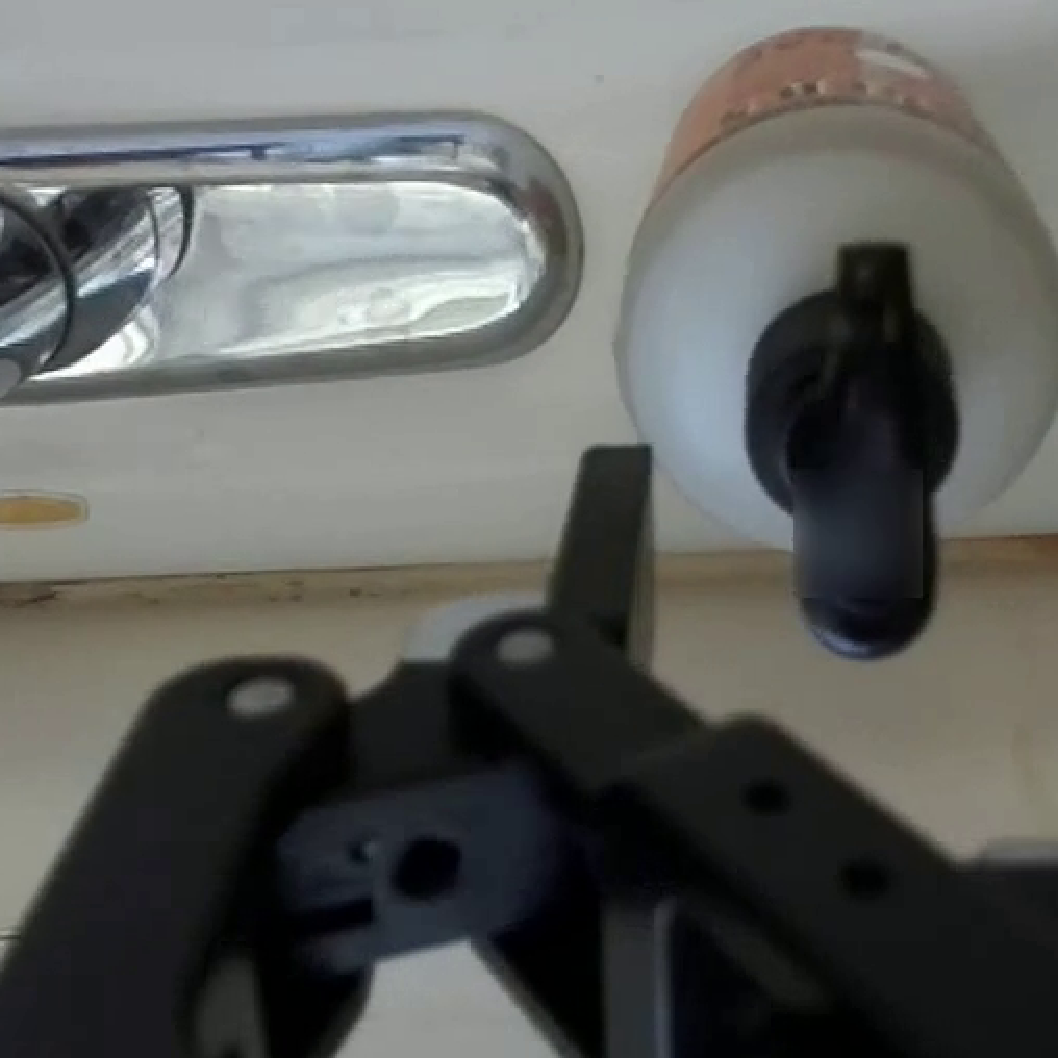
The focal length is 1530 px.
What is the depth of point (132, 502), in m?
0.348
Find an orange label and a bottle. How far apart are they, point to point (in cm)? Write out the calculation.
Orange label: pixel (863, 82), depth ≈ 22.9 cm
Bottle: pixel (844, 321), depth ≈ 17.9 cm
Gap in the image plane ≈ 3.7 cm
Depth gap = 22.9 − 17.9 = 5.0 cm
Distance = √(gap in the image plane² + depth gap²) = √(3.7² + 5.0²) = 6.2 cm
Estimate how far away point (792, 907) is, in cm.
8.3
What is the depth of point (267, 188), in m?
0.318
